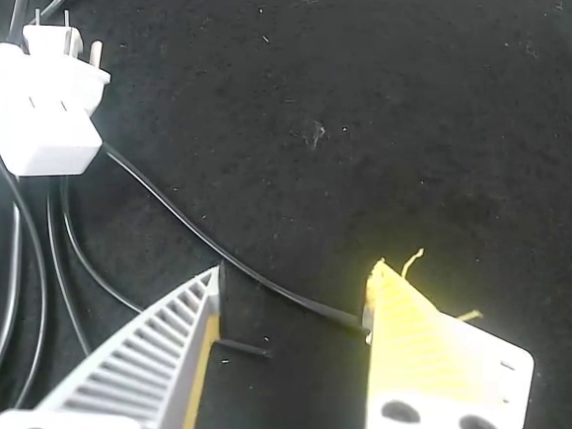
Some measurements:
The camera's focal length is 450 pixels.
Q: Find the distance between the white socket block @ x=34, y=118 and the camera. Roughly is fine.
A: 16 centimeters
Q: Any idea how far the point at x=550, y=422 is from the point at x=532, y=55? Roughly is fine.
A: 20 centimeters
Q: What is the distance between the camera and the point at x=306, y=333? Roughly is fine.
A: 18 centimeters
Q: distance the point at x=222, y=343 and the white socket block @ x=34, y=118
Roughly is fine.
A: 11 centimeters
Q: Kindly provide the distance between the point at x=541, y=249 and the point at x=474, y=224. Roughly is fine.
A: 3 centimeters
